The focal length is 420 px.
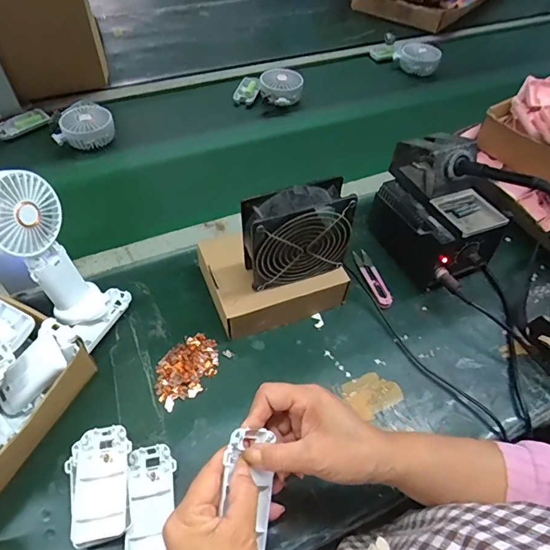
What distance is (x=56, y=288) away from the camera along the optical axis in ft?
1.632

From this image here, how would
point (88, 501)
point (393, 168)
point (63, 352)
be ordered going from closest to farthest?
point (88, 501)
point (63, 352)
point (393, 168)

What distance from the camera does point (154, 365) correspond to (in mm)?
498

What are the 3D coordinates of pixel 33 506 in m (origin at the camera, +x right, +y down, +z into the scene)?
(-0.235, 0.225, 0.409)

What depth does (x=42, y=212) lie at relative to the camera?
0.463m

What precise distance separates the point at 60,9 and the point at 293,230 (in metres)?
0.657

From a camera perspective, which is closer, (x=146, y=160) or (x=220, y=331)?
(x=220, y=331)

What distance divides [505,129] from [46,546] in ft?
2.566

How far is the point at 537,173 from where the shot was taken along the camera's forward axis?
2.175 ft

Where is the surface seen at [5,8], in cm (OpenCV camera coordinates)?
(-46.3, -45.7, 71.2)

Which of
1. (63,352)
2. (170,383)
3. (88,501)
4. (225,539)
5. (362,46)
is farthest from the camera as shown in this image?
(362,46)

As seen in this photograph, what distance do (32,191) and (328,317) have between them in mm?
374

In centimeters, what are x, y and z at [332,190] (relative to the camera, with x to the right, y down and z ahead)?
(6.3, -9.3, 46.7)

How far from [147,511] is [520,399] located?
42.6 cm

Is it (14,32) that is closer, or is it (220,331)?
(220,331)

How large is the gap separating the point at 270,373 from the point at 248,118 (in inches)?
23.39

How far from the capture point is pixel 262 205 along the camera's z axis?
1.487ft

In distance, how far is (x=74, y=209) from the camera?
83.7 cm

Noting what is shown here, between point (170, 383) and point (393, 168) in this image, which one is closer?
point (170, 383)

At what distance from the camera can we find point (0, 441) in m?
0.406

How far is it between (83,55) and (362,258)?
0.673 metres

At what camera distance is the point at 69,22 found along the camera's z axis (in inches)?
30.13

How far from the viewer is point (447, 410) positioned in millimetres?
483
